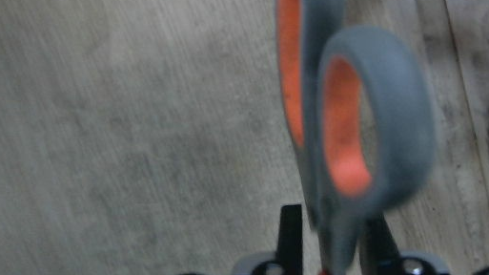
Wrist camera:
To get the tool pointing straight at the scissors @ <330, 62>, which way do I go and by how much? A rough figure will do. Left 0 centimetres; up 7 centimetres
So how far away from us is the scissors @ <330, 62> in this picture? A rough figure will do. ~10 centimetres
